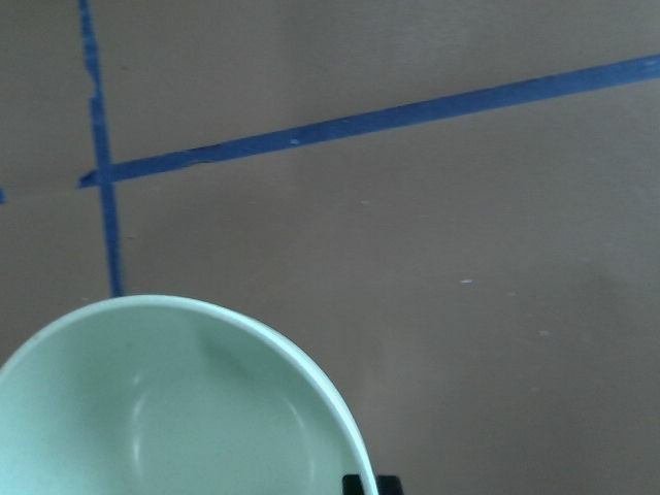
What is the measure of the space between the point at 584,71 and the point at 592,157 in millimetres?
39

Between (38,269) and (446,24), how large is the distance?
0.858 ft

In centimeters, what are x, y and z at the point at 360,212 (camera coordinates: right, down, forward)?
(1.4, -1.6, 23.6)

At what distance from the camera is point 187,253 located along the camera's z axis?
0.844 ft

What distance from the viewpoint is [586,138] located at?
0.213 meters

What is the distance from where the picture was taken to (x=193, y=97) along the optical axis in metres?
0.257

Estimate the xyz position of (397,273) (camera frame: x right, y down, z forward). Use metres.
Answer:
(0.032, 0.014, 0.231)

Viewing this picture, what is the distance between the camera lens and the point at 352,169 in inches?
9.33

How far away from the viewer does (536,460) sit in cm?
21.5

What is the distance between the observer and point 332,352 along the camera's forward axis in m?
0.237

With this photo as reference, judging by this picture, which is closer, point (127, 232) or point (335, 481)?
point (335, 481)

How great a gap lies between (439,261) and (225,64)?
0.499 ft

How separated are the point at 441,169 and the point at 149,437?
17.5 centimetres

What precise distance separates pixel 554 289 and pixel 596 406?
5.4 cm

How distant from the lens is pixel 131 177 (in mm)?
266

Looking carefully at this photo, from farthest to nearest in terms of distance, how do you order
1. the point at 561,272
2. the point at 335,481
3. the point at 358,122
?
the point at 358,122 → the point at 561,272 → the point at 335,481

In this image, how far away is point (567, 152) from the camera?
8.45 inches

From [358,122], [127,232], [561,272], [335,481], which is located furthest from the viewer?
[127,232]

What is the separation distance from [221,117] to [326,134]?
0.059m

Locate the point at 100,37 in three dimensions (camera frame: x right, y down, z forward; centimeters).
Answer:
(-13.2, -11.9, 27.2)

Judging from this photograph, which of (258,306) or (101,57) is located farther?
(101,57)

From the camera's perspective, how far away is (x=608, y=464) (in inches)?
8.21

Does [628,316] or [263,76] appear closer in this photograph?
[628,316]
